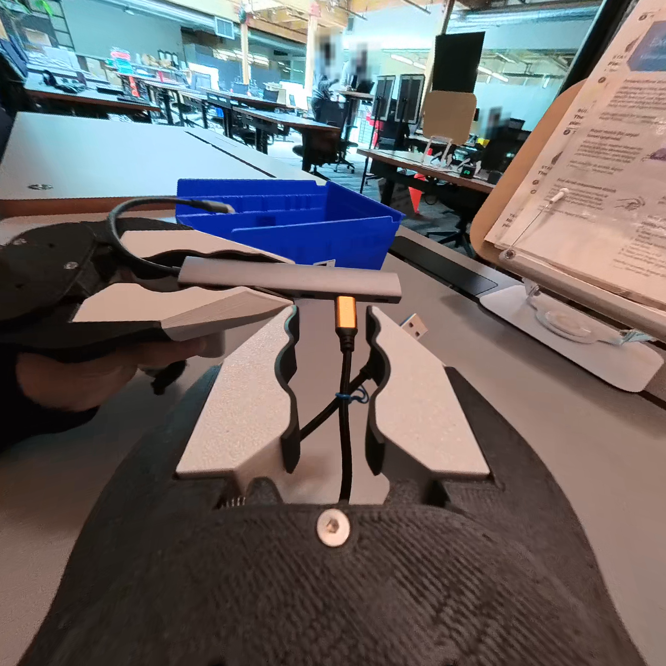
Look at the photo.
[request] Point x=378, y=339 and point x=80, y=374: which of them is farther from the lens?
[reply] point x=80, y=374
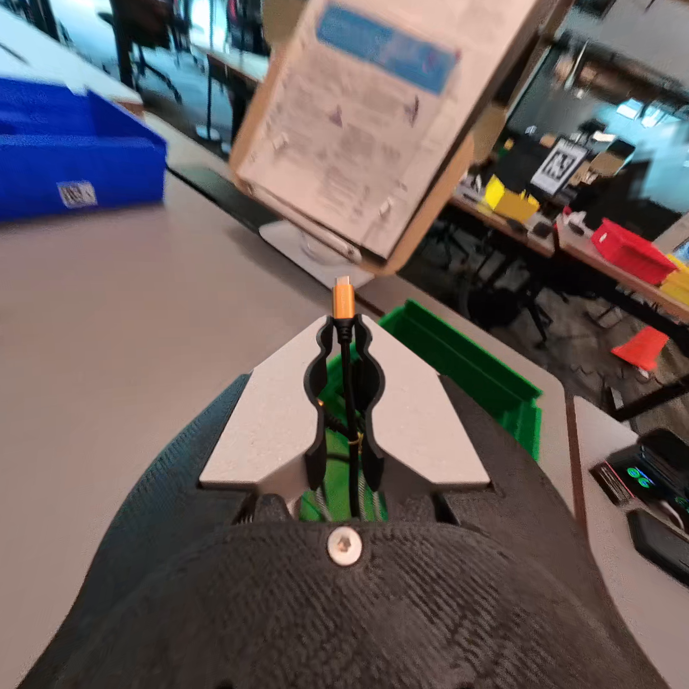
[request] Point x=685, y=646 and point x=304, y=608: which of them is farther from the lens?
[reply] point x=685, y=646
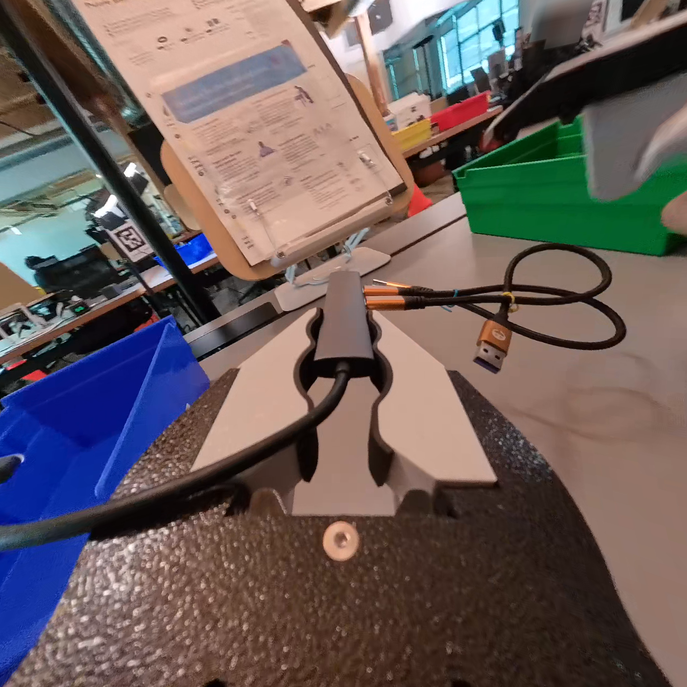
[request] Point x=433, y=223 and point x=565, y=454: which of them is farther from the lens?
[reply] point x=433, y=223
